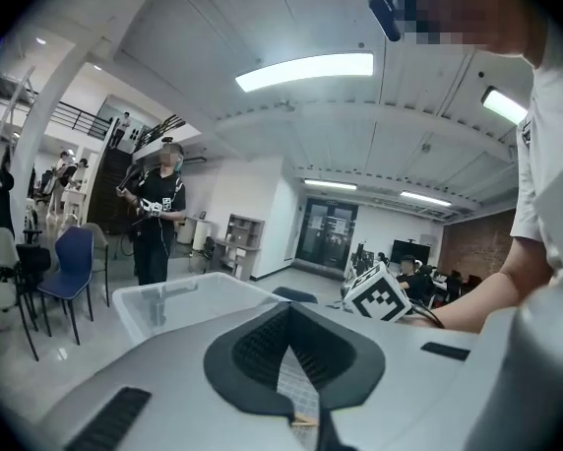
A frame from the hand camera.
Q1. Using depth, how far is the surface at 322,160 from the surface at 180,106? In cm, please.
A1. 282.4cm

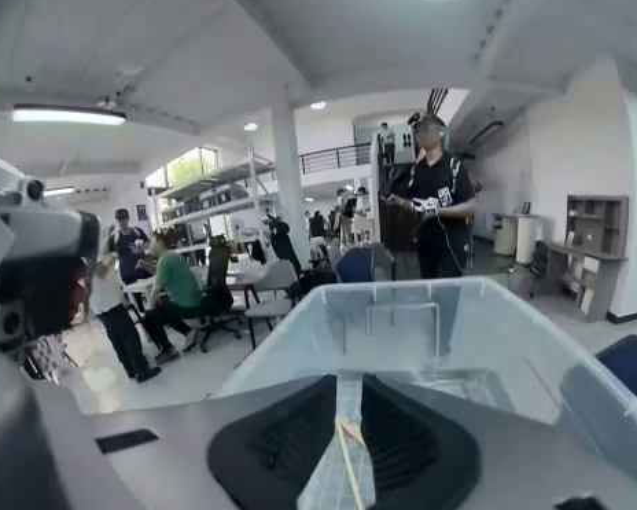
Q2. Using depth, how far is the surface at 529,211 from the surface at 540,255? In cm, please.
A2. 94.6cm

